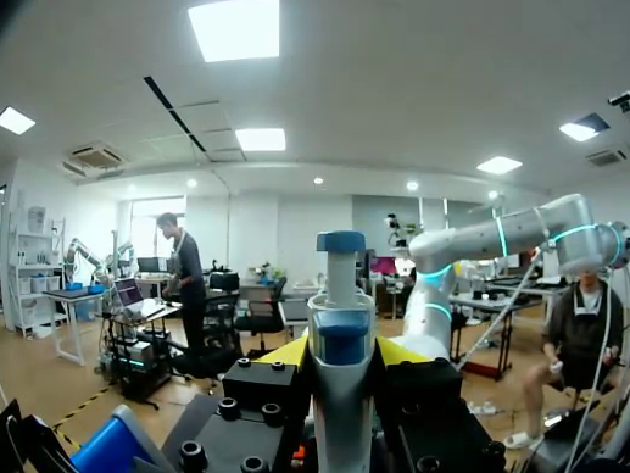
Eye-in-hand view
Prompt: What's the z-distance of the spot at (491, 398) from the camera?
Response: The depth is 141.5 cm.

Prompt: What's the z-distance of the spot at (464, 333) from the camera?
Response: The depth is 320.6 cm.

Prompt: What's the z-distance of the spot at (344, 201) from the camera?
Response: The depth is 531.4 cm.

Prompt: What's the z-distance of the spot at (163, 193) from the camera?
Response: The depth is 483.8 cm.

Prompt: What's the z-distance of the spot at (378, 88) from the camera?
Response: The depth is 202.7 cm.

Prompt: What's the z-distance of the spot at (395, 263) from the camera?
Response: The depth is 539.9 cm.

